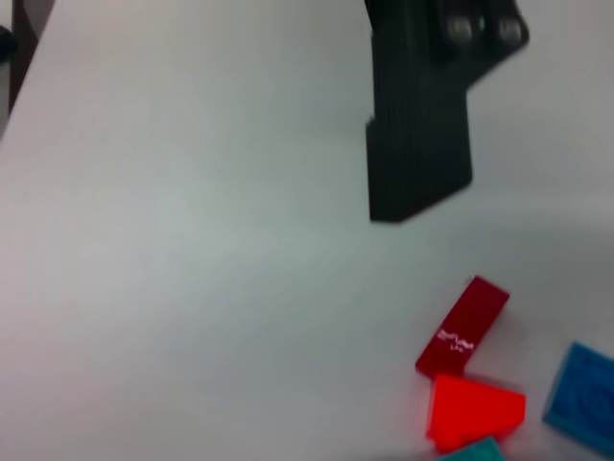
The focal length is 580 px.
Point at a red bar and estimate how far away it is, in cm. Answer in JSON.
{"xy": [463, 326], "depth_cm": 22.4}
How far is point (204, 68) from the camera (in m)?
0.327
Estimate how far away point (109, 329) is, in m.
0.237
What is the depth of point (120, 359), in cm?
23.0
